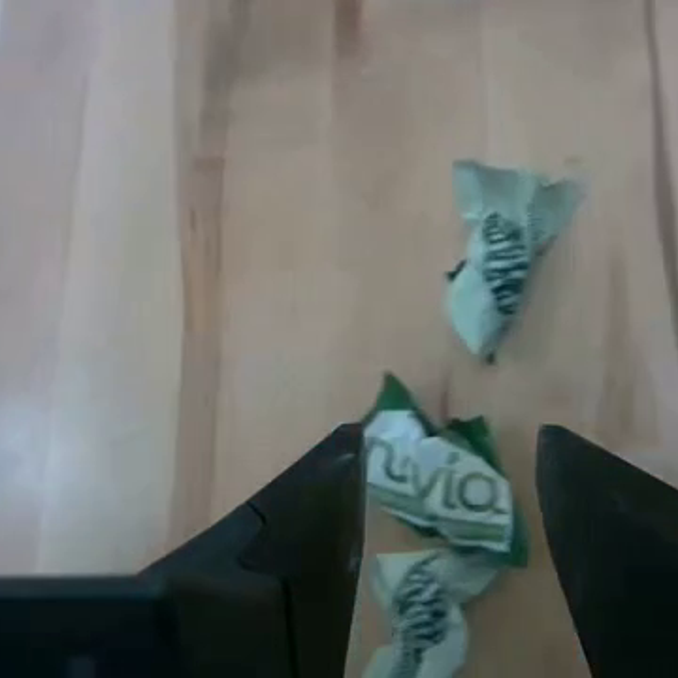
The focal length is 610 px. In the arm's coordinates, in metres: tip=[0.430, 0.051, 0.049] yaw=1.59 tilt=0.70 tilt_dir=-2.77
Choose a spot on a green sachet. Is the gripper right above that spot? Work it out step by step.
Green sachet: at (432, 492)
Going straight down, the gripper lands at: (489, 474)
Gap right in the image ≈ -0.014 m
Gap up in the image ≈ -0.005 m
Image right, in the arm's axes = (cos(yaw), sin(yaw)) = (cos(1.59), sin(1.59)) = (-0.019, 1.000)
Image up, in the arm's axes = (-sin(yaw), cos(yaw)) = (-1.000, -0.019)
Move = gap right × image right + gap up × image up = -0.014 × (-0.019, 1.000) + (-0.005) × (-1.000, -0.019) = (0.005, -0.014) m
Goal = tip + move = (0.430, 0.051) + (0.005, -0.014) = (0.435, 0.037) m
Distance to move = √(0.005² + (-0.014)²) = 0.015 m
Lined up (within 0.02 m)? 0.015 < 0.02, so yes
